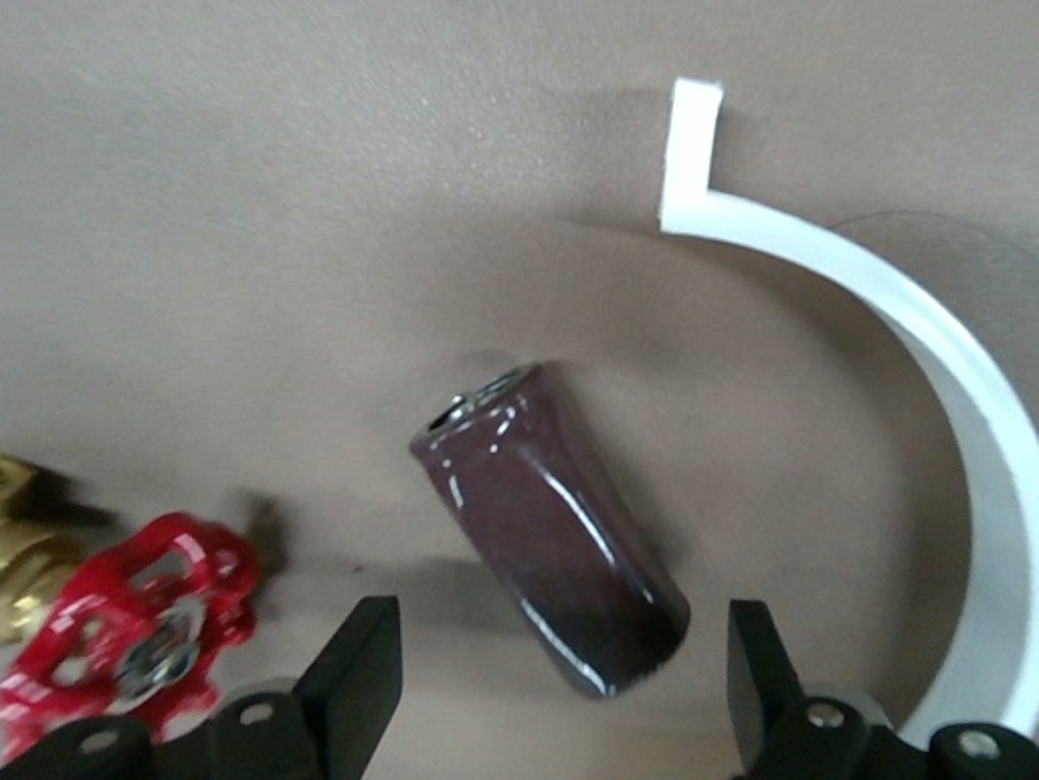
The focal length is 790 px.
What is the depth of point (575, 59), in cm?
15.1
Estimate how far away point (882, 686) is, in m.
0.178
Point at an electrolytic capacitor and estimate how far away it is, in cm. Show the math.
Position in the image: (552, 530)
Endpoints: (469, 393), (651, 672)
Span in pixels = sqrt((651 - 469)**2 + (672 - 393)**2) = 333 px
True span ~ 6.3 cm
Depth = focal length * true span / span in pixels = 790 * 6.3 / 333 = 14.9 cm
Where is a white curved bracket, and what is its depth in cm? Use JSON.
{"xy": [969, 417], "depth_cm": 14.9}
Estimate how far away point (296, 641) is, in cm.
17.8
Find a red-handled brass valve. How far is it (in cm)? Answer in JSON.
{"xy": [110, 609], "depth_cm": 13.2}
